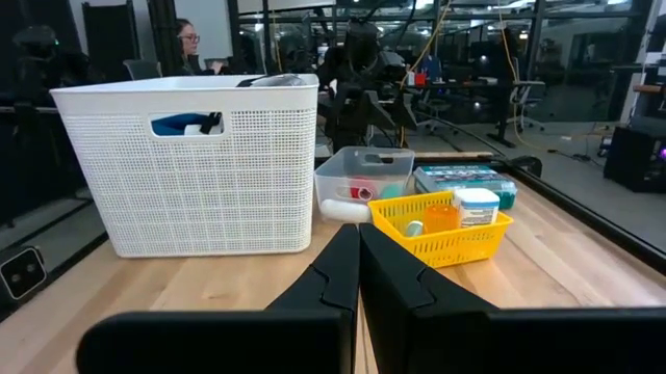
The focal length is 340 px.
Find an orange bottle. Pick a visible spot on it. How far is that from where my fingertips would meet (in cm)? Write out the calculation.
Where the fingertips would meet: at (363, 244), depth ≈ 10.9 cm
Orange bottle: at (440, 219), depth ≈ 42.5 cm
Forward = object depth − fingertip depth = 42.5 − 10.9 = 31.6 cm
Right of the fingertips ≈ 12.8 cm
Down from the fingertips ≈ 2.3 cm
Total distance = √(forward² + right² + down²) = √(31.6² + 12.8² + 2.3²) = 34.2 cm
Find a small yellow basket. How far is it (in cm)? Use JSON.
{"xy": [461, 245], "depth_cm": 40.7}
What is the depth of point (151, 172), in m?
0.393
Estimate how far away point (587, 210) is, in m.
0.538
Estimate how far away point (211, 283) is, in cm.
39.6
